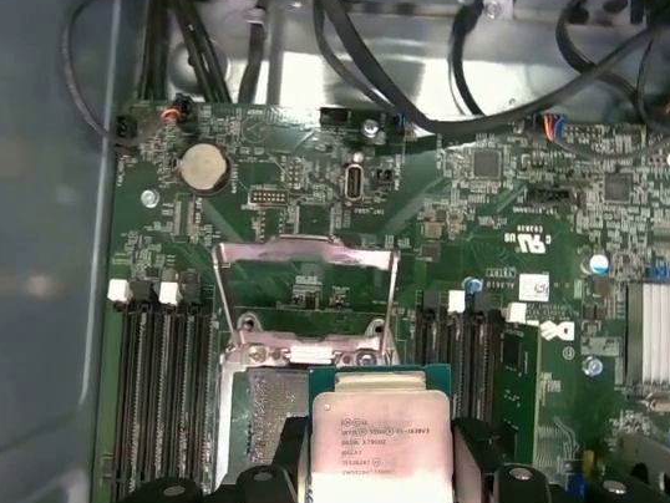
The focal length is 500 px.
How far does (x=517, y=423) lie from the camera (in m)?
0.185

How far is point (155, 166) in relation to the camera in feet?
0.719

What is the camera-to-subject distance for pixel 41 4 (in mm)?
167

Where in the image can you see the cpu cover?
(290,250)

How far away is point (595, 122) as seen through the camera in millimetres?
214

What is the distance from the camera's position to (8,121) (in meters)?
0.154

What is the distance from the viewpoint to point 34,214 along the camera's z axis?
170mm

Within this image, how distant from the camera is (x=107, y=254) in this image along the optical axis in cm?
21.7

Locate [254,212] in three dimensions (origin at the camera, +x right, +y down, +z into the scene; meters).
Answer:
(-0.035, -0.017, 0.217)

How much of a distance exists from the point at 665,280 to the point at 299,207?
16.2 cm

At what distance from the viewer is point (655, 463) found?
0.531 feet

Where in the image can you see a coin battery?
(203,166)

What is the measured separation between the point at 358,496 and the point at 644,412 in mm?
138

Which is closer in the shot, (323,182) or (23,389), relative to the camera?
(23,389)

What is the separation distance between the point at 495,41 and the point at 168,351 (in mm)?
205

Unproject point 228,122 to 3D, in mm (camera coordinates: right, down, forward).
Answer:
(-47, -57, 219)

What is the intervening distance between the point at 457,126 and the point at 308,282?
9.2 cm

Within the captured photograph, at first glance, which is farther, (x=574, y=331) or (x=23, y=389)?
(x=574, y=331)
